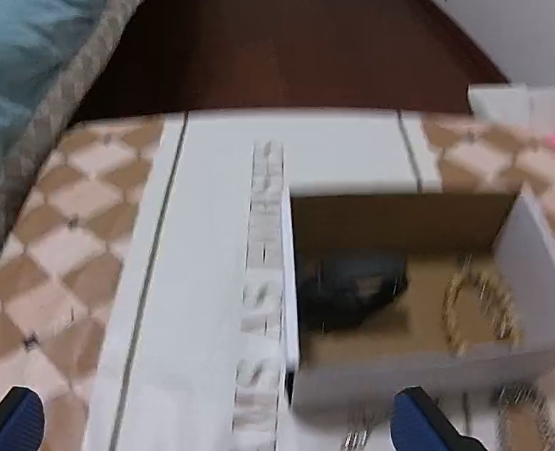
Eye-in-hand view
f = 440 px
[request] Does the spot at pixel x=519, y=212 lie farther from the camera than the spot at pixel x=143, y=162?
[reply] No.
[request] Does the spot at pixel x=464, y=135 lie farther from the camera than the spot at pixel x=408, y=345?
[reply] Yes.
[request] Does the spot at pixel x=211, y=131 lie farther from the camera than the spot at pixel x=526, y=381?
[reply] Yes.
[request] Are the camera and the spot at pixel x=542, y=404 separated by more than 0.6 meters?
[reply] No.
